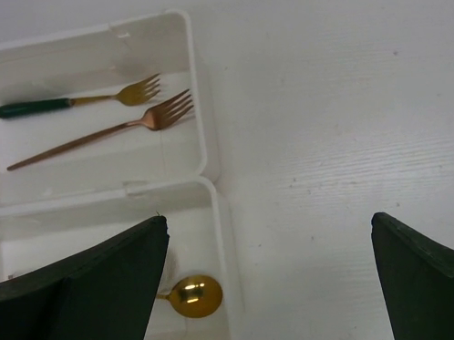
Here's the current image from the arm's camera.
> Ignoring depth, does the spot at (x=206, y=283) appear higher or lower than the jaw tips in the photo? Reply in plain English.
The spot at (x=206, y=283) is lower in the photo.
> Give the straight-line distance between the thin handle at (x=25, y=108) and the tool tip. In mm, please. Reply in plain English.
That's about 362 mm.
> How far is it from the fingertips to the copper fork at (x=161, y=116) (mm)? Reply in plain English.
approx 259 mm
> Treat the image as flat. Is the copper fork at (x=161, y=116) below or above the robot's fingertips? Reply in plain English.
The copper fork at (x=161, y=116) appears above the robot's fingertips in the image.
